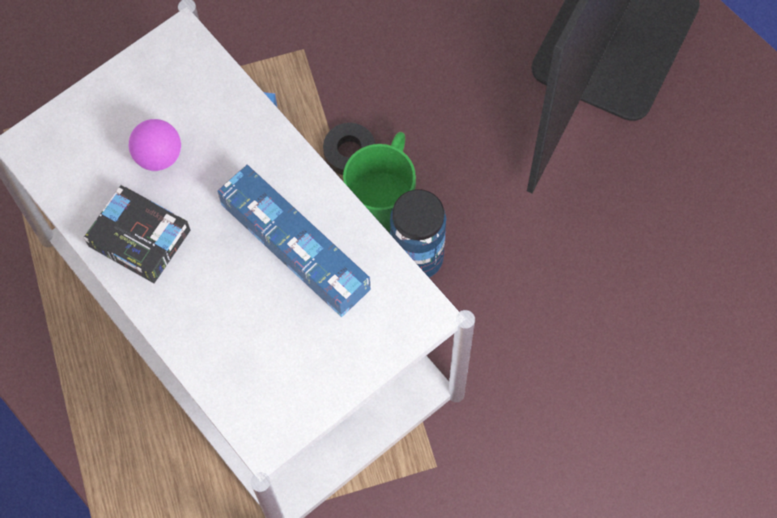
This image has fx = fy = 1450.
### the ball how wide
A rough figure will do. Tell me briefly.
Close to 5 centimetres.

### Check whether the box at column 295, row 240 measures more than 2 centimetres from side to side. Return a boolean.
true

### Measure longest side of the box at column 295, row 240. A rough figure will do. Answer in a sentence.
It's 19 centimetres long.

